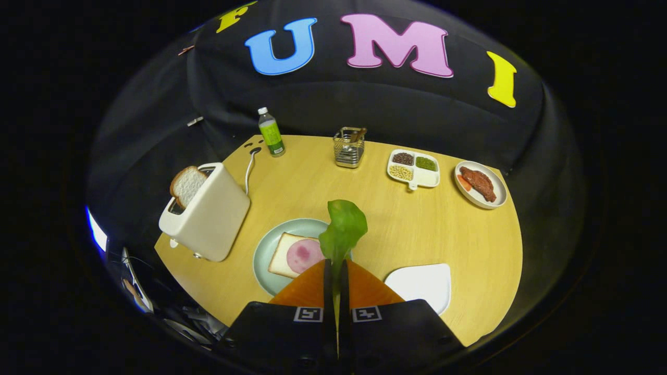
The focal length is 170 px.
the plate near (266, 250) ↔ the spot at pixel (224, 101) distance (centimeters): 93.7
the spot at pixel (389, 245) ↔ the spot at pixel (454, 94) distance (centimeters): 62.0
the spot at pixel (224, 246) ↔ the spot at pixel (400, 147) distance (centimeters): 67.0
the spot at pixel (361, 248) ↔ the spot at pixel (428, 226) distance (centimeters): 16.8
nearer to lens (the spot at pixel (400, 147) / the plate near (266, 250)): plate near (266, 250)
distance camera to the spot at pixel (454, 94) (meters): 0.397
